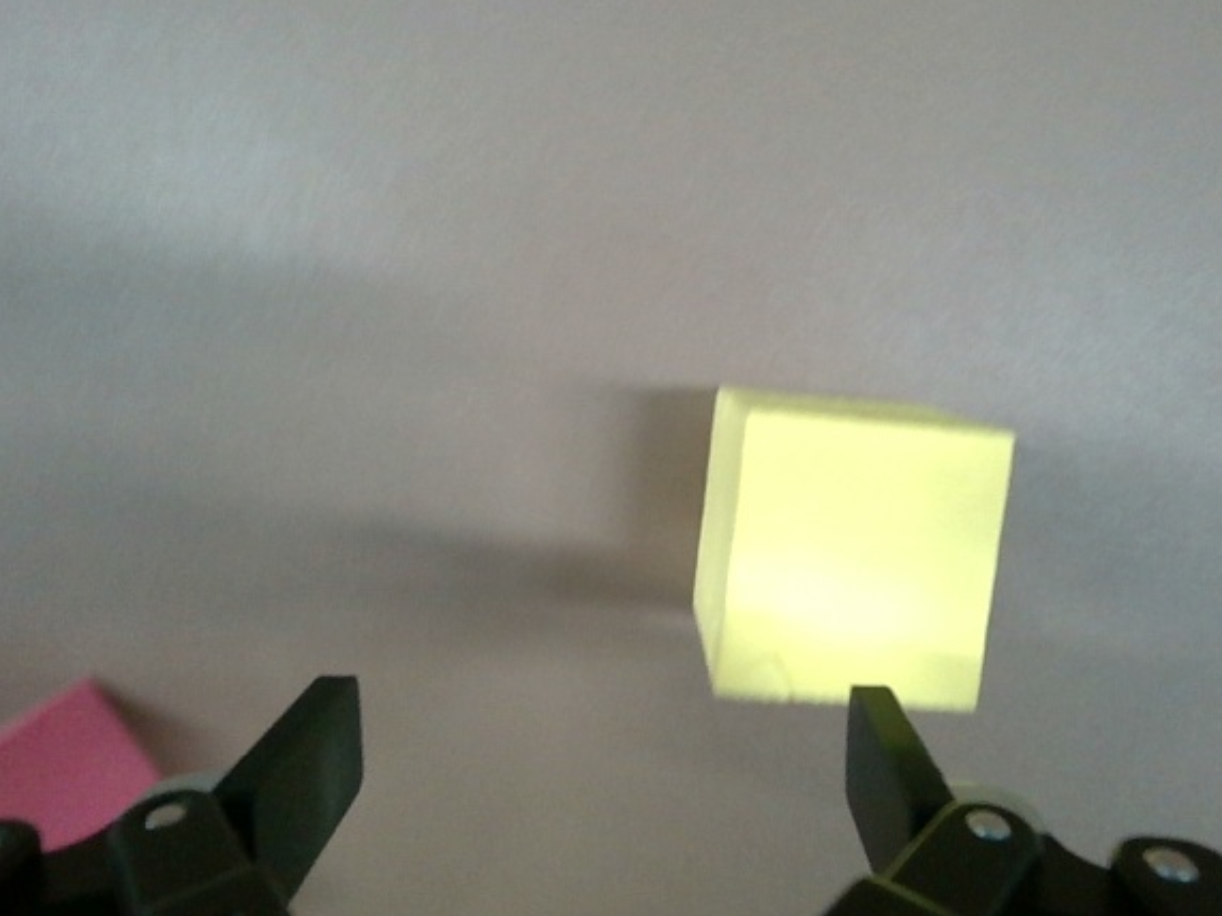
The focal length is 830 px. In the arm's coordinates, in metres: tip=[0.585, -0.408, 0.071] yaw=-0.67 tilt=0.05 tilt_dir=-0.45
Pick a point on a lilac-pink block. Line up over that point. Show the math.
Lilac-pink block: at (63, 769)
Going straight down, the gripper lands at: (609, 607)
Gap right in the picture ≈ -0.143 m
Gap up in the picture ≈ -0.032 m
Picture right, in the arm's axes = (cos(yaw), sin(yaw)) = (cos(-0.67), sin(-0.67)) = (0.784, -0.621)
Picture up, in the arm's axes = (-sin(yaw), cos(yaw)) = (0.621, 0.784)
Move = gap right × picture right + gap up × picture up = -0.143 × (0.784, -0.621) + (-0.032) × (0.621, 0.784) = (-0.132, 0.064) m
Target = tip + move = (0.585, -0.408) + (-0.132, 0.064) = (0.453, -0.344) m
Length of the move = √((-0.132)² + 0.064²) = 0.147 m
Lined up to begin with (within 0.02 m)? 0.147 ≥ 0.02, so no
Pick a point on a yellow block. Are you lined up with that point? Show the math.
Yellow block: at (852, 512)
Going straight down, the gripper lands at: (609, 607)
Gap right in the picture ≈ 0.054 m
Gap up in the picture ≈ 0.038 m
Picture right, in the arm's axes = (cos(yaw), sin(yaw)) = (cos(-0.67), sin(-0.67)) = (0.784, -0.621)
Picture up, in the arm's axes = (-sin(yaw), cos(yaw)) = (0.621, 0.784)
Move = gap right × picture right + gap up × picture up = 0.054 × (0.784, -0.621) + 0.038 × (0.621, 0.784) = (0.066, -0.004) m
Target = tip + move = (0.585, -0.408) + (0.066, -0.004) = (0.651, -0.412) m
Length of the move = √(0.066² + (-0.004)²) = 0.066 m
Lined up (within 0.02 m)? 0.066 ≥ 0.02, so no
